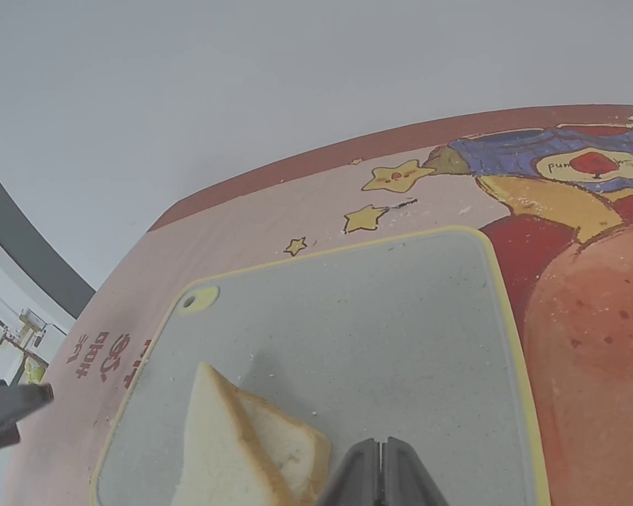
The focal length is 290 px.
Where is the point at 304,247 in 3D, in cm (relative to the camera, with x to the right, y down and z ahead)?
(-1.0, -0.5, 23.4)

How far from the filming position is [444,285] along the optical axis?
138 millimetres

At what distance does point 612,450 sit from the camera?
4.9 cm

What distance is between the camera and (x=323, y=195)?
294 mm

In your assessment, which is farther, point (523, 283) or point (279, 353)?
point (279, 353)

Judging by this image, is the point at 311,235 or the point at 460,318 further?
the point at 311,235

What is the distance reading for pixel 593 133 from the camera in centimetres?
19.5

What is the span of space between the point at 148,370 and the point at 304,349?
0.141 metres

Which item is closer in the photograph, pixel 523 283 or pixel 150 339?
pixel 523 283

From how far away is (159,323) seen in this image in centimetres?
25.3

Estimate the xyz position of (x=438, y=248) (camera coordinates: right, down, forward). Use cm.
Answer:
(7.2, -0.4, 16.2)

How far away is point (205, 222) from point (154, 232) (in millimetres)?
178

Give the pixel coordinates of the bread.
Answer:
(224, 485)

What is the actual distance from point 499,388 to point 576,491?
1.91 inches

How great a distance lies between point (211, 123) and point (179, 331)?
379 mm

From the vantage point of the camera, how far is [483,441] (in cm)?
7.6

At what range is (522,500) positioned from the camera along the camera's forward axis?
0.054 m

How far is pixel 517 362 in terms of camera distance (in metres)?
0.090
